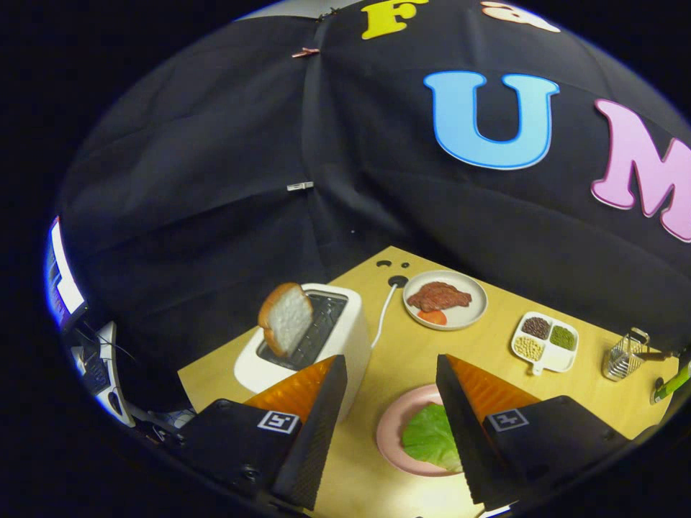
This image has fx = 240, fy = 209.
### Please compute the straight-line distance between the white rectangular toaster at pixel (353, 331) and the light wooden table at pixel (425, 352). Give it in cm. Leave out the unit.
19.7

### Which one is deeper in the image, the round pink plate at pixel (389, 432) or the white four-compartment tray at pixel (545, 344)?
white four-compartment tray

### What distance is the orange-red slice at pixel (431, 316) from the camera at (cm)? Leave out the unit.
47.0

### What depth would a depth sensor at the camera report for the round grey plate at pixel (469, 313) (cm)? Leave out the unit.
45.8

